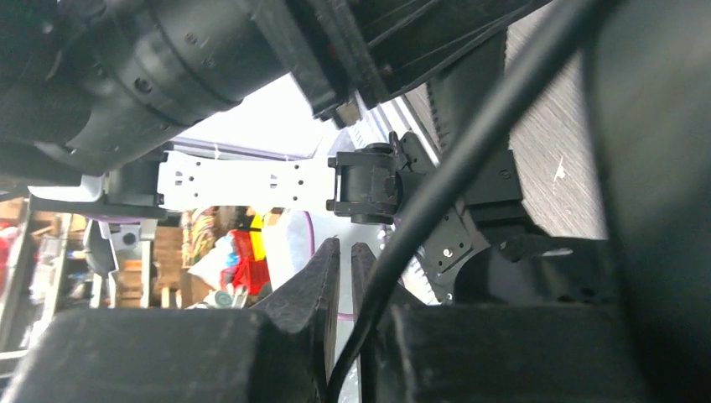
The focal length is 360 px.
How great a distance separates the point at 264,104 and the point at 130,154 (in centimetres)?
54.5

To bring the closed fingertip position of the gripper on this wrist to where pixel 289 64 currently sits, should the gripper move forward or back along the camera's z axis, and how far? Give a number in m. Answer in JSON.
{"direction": "back", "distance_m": 0.029}

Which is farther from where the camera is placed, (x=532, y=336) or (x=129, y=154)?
(x=129, y=154)

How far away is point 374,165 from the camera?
0.393 meters

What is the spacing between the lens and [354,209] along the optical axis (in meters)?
0.388

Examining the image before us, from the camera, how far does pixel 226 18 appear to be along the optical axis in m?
0.120

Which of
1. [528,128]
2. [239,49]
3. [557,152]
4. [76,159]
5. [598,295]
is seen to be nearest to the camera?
[598,295]

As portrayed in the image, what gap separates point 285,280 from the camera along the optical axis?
2.834 feet

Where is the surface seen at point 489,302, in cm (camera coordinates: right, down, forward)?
(4.1, 2.9, 10.8)

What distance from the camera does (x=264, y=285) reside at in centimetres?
292.2

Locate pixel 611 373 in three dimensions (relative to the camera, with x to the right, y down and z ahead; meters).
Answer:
(0.022, 0.014, 0.031)

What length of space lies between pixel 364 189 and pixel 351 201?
0.019 meters

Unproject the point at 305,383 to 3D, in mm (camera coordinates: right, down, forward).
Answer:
(-8, 30, 61)

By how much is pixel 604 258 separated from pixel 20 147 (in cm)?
21.9

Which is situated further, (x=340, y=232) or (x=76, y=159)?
(x=340, y=232)

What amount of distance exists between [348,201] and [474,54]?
0.259 metres

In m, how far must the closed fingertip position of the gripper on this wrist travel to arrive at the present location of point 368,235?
0.452

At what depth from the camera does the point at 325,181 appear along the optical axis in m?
0.395

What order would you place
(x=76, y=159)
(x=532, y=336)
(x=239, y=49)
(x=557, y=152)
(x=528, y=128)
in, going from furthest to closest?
(x=528, y=128) > (x=557, y=152) > (x=76, y=159) > (x=239, y=49) > (x=532, y=336)

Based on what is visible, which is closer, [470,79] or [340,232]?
[470,79]

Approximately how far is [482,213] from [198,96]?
4.71 inches

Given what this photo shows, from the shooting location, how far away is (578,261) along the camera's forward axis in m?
0.107

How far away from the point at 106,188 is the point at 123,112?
307 mm

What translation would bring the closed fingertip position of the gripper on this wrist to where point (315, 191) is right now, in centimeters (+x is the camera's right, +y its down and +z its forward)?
(-3.5, -3.4, 24.6)

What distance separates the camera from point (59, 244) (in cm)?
329.0

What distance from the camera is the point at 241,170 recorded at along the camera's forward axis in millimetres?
400

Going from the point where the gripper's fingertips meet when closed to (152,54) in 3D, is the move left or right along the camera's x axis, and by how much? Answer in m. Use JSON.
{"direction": "left", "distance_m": 0.065}
